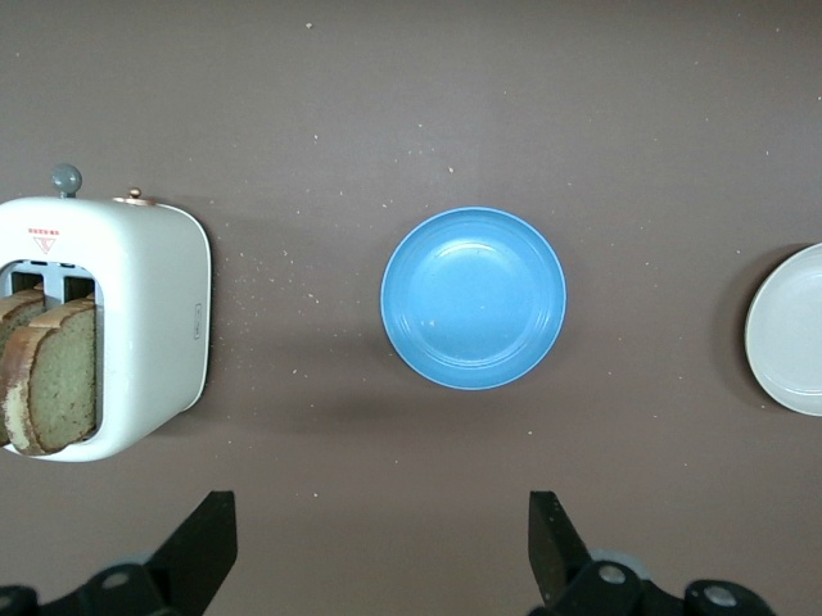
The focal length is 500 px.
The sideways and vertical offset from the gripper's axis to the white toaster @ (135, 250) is 22.0 centimetres left and 9.2 centimetres up.
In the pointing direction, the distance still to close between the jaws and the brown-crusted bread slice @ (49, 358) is 18.8 centimetres.
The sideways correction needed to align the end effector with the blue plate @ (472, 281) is 7.2 centimetres right.
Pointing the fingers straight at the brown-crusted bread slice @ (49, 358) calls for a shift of 25.0 centimetres left and 1.4 centimetres up.
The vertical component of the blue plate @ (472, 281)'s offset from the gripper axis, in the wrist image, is 6.3 centimetres up.
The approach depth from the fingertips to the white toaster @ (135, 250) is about 25.0 centimetres.
